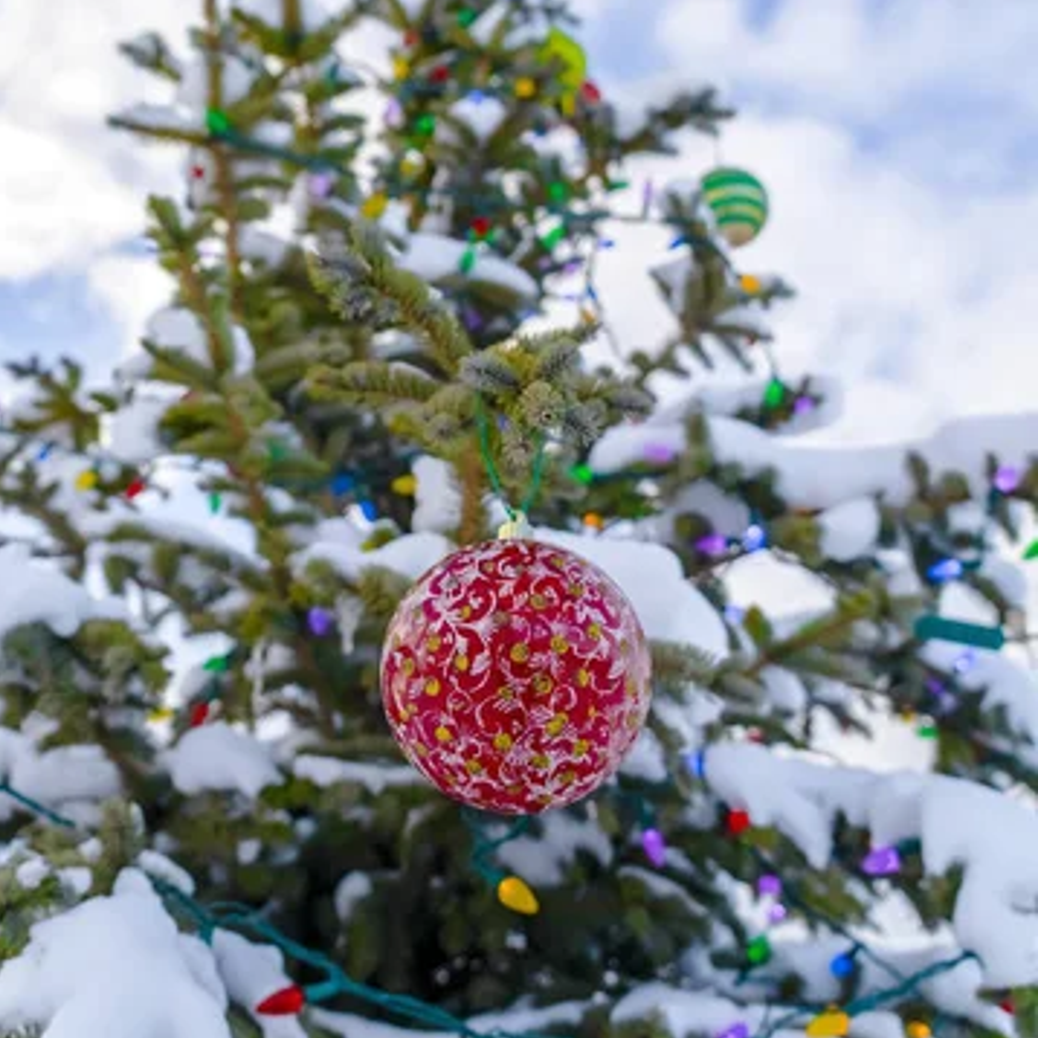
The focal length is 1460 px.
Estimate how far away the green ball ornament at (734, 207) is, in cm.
139.8
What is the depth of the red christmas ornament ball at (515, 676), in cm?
64.8
